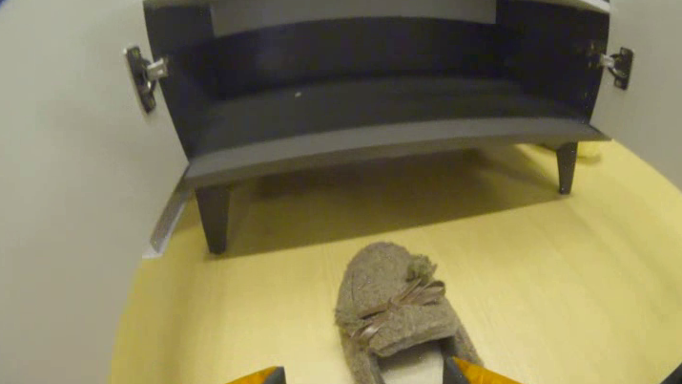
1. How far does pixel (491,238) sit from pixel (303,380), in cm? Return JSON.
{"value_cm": 22}
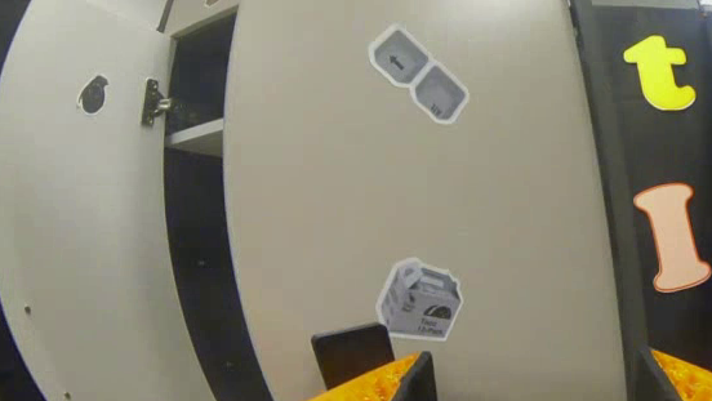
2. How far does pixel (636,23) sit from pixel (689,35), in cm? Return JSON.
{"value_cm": 17}
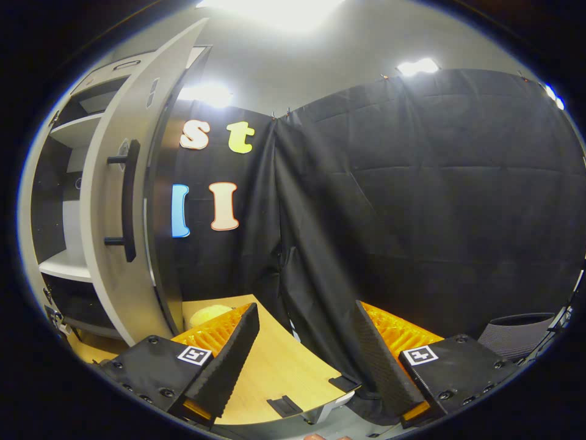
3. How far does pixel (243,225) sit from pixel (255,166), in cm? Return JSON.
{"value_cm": 42}
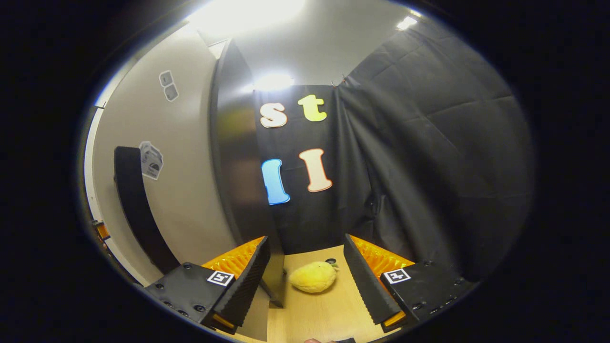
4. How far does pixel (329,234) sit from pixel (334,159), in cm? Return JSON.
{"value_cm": 57}
